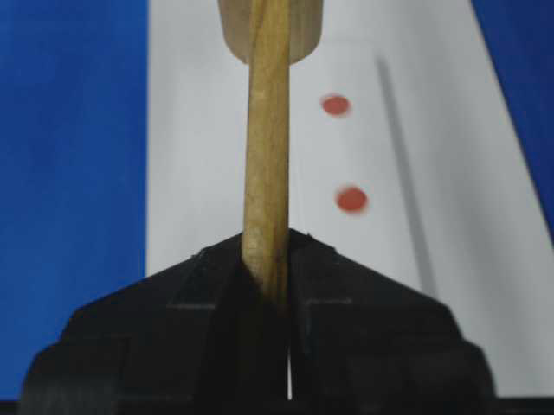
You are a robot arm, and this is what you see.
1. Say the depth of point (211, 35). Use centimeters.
38 cm
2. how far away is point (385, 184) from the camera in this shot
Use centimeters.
31 cm
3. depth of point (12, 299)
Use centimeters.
29 cm
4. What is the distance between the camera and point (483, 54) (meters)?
0.38 m
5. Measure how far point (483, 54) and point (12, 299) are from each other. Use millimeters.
326 mm
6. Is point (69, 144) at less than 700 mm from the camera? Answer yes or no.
yes
